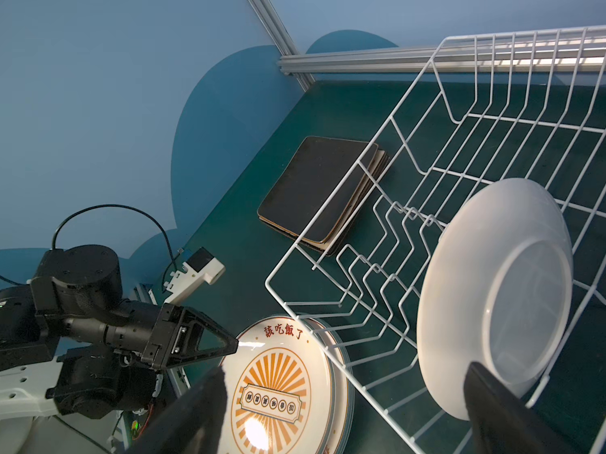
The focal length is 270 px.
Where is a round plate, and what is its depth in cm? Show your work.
Position in the image: (497, 284)
Opposite edges: (463, 418), (527, 180)
Apparent span = sqrt((527 - 463)^2 + (418 - 180)^2) = 246 px
Actual span: about 18.7 cm
Depth = focal length * actual span / apparent span = 270 * 18.7 / 246 = 20.5 cm
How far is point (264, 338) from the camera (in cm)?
42.8
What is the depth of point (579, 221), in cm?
31.4
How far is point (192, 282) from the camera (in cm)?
37.8
